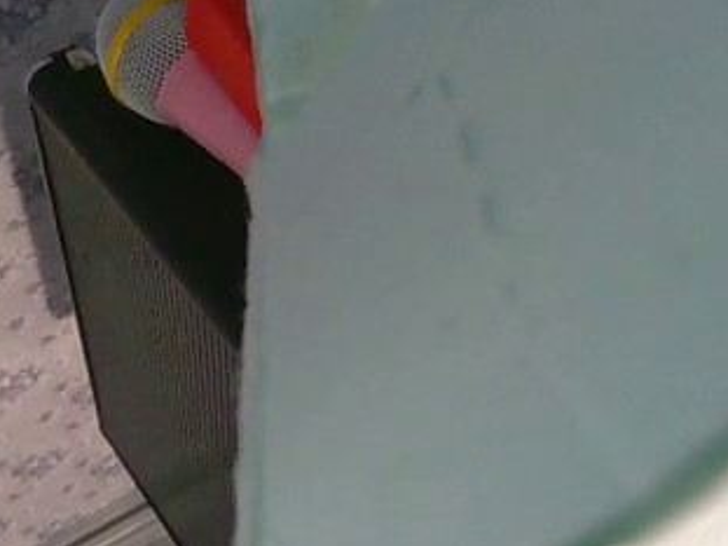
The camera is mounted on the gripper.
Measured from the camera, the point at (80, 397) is 0.729 m away.
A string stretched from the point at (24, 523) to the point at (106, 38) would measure 0.589 m.
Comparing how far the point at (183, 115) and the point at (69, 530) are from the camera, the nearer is the point at (183, 115).
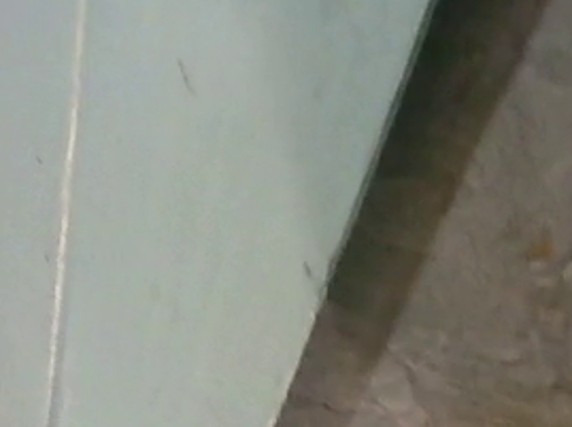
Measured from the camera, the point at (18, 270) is 0.130 m away.
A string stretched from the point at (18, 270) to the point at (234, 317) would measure 0.050 m.
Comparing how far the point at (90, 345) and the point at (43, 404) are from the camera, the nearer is the point at (90, 345).
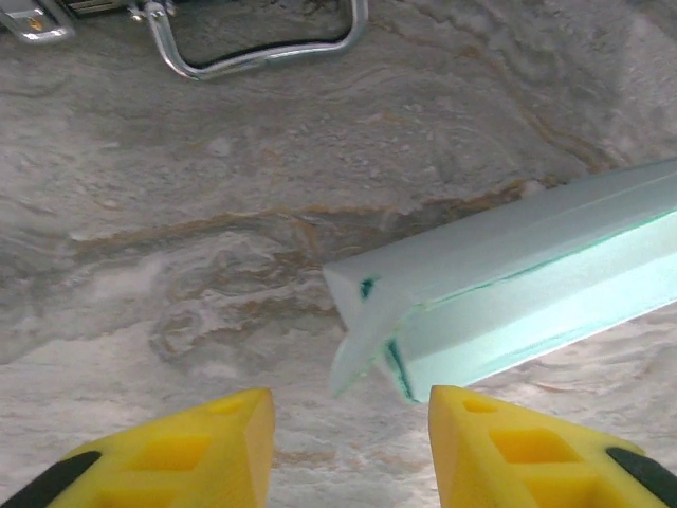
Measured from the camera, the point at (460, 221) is 0.229 m away.
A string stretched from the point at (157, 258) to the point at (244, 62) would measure 0.109 m.
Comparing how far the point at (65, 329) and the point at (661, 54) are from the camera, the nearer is the point at (65, 329).
